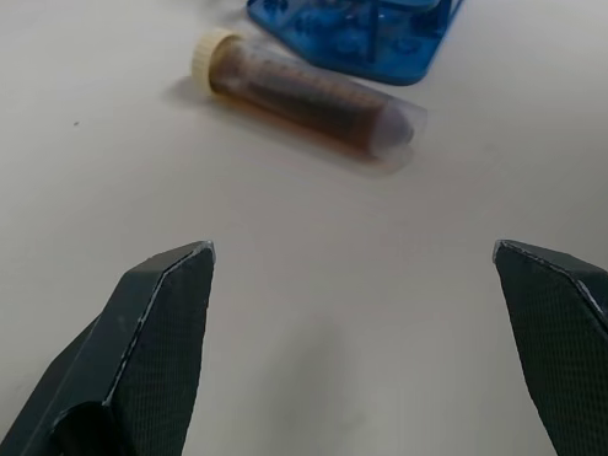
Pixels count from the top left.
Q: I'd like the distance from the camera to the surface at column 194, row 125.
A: about 243 millimeters
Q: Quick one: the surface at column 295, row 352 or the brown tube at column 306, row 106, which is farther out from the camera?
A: the brown tube at column 306, row 106
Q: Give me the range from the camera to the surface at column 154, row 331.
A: about 69 millimeters
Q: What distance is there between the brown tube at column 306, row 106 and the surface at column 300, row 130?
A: about 19 millimeters
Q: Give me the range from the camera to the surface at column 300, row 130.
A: about 238 millimeters
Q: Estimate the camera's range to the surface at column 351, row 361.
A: about 154 millimeters
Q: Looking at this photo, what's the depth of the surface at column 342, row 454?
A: about 137 millimeters
